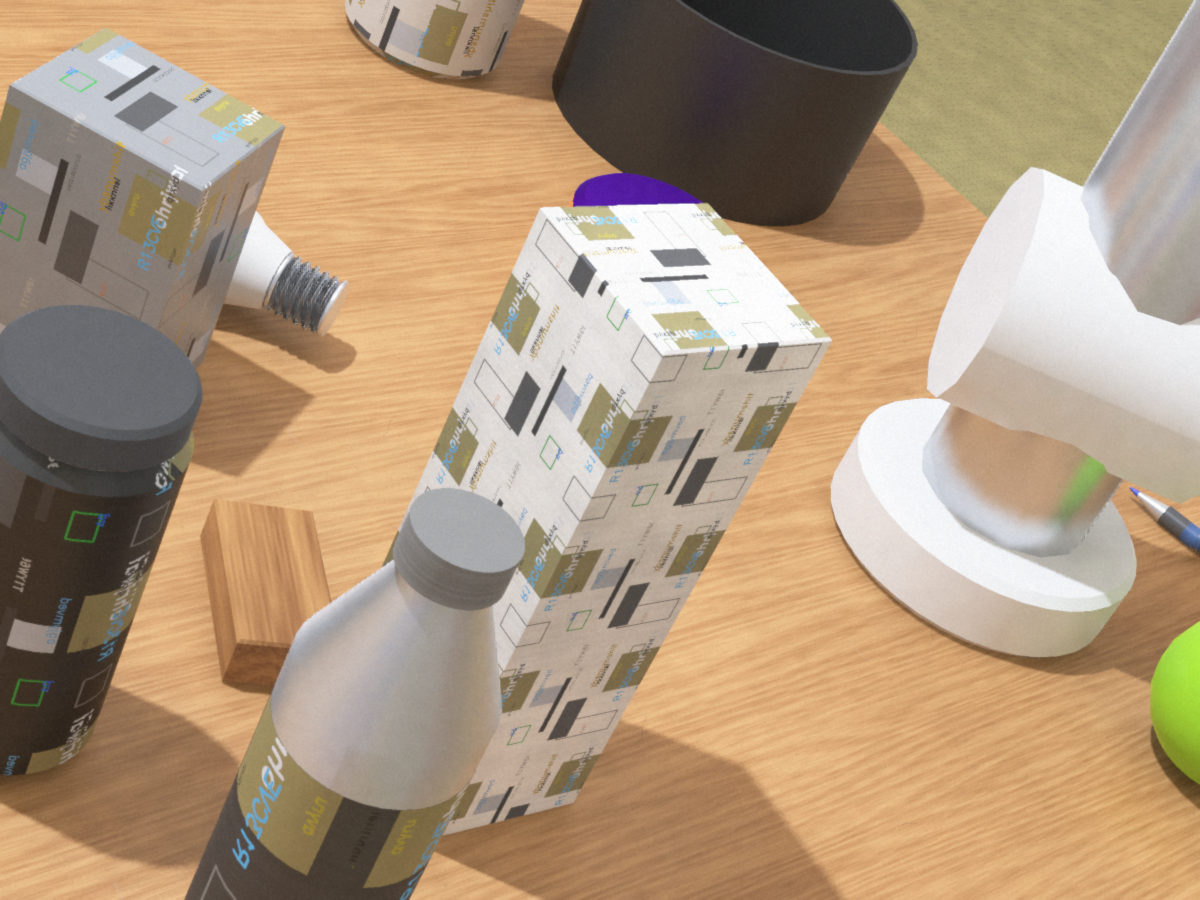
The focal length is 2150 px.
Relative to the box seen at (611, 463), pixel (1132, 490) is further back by 43.2 cm.
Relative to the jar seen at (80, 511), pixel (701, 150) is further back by 49.2 cm.
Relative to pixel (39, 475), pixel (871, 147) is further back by 65.7 cm.
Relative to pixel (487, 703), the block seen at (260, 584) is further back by 17.4 cm.
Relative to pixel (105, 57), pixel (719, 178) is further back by 31.6 cm.
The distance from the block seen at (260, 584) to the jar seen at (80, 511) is 15.0 cm.
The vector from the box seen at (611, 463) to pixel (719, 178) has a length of 50.3 cm.
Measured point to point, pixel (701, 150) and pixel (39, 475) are 55.8 cm apart.
